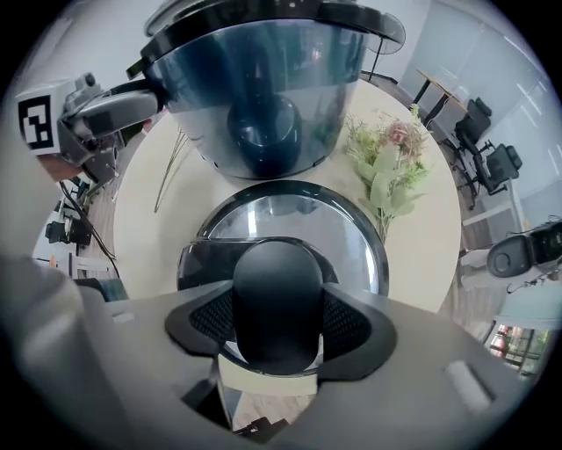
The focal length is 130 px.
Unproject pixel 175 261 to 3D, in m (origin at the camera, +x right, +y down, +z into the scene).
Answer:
(-0.192, 0.076, 0.201)

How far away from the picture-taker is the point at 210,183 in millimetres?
228

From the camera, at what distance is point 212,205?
21.7cm

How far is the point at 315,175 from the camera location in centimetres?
22.0

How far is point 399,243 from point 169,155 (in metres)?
0.537

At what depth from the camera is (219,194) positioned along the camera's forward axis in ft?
0.725

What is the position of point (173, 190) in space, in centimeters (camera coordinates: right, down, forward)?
(-22.7, -6.4, 23.5)

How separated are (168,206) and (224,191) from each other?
0.447 feet

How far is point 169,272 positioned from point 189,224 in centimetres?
10.1

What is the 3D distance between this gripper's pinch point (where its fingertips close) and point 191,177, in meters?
0.257

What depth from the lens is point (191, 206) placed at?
0.221 meters

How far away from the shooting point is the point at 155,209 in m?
0.230

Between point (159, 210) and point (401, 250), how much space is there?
477 millimetres

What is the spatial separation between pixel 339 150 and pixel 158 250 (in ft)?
1.345

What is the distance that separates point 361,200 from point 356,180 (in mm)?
40

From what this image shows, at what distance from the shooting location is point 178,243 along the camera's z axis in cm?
20.8

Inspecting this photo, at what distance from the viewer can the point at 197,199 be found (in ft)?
0.732

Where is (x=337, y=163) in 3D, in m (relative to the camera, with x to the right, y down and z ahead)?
(0.107, -0.104, 0.223)

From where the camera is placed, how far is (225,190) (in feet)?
0.727
